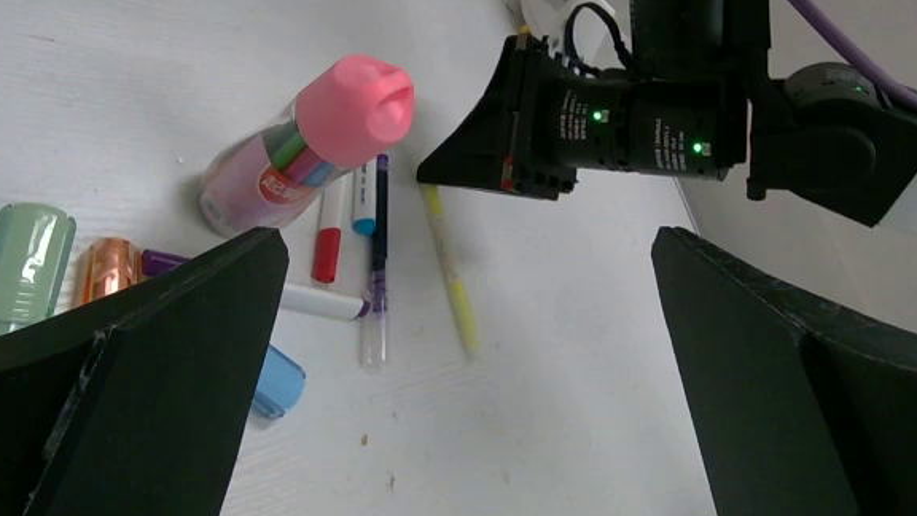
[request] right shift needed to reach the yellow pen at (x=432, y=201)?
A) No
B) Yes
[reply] A
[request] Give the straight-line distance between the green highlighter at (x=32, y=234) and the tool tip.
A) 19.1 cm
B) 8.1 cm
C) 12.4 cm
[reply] A
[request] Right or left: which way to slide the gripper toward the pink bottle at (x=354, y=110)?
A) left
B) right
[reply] A
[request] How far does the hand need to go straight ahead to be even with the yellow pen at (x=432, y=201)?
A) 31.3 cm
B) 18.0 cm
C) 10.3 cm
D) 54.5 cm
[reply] B
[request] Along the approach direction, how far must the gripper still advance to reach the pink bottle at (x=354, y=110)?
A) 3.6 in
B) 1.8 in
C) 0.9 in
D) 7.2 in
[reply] A
